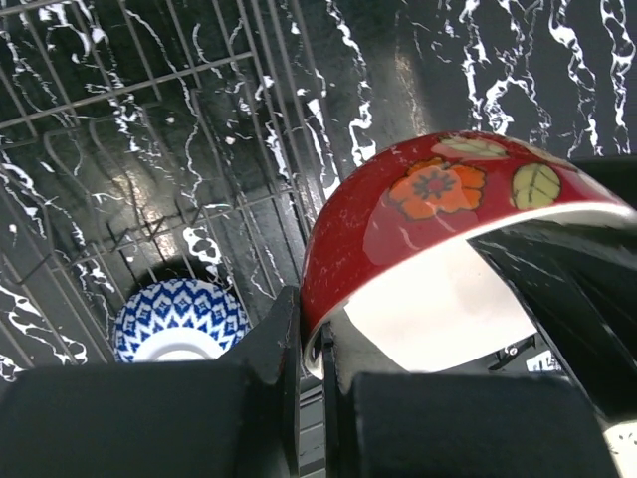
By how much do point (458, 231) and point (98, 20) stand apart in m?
0.31

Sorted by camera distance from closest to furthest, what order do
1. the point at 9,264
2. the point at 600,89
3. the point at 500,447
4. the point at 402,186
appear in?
the point at 500,447 < the point at 402,186 < the point at 9,264 < the point at 600,89

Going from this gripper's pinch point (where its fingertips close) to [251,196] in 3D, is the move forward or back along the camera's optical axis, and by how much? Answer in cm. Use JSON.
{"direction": "forward", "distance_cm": 19.7}

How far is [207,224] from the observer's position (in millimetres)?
346

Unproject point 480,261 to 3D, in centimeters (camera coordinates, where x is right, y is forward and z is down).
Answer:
(6.9, 16.7, 0.8)

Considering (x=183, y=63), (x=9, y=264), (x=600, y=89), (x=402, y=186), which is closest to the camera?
(x=402, y=186)

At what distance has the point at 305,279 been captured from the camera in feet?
0.41

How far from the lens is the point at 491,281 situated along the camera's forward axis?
0.556 ft

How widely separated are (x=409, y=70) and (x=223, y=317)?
26.7 centimetres

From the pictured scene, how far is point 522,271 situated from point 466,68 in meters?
0.28

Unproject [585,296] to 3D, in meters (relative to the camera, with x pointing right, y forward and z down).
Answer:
(0.086, 0.125, 0.017)

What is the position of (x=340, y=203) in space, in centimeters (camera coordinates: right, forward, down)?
(0.7, 12.3, -1.2)

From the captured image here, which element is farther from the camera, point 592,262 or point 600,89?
point 600,89

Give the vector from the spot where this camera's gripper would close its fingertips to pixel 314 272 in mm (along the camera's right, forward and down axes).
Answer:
(0, -31, -10)

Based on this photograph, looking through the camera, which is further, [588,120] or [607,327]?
[588,120]

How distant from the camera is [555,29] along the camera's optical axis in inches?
14.06

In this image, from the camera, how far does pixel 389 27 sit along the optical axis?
1.061 ft

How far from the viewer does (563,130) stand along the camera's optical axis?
39.7cm

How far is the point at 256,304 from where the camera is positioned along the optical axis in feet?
1.26

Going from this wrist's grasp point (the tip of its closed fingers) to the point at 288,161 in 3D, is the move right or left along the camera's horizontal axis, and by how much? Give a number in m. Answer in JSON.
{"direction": "left", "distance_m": 0.026}

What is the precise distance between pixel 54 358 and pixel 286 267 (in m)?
0.23

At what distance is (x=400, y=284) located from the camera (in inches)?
6.64

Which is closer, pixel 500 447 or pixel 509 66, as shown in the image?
pixel 500 447

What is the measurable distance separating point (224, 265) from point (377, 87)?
0.21 m

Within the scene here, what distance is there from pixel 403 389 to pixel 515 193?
72 mm

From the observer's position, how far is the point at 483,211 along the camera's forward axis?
93 millimetres

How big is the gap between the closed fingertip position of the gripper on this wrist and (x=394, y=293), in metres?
0.04
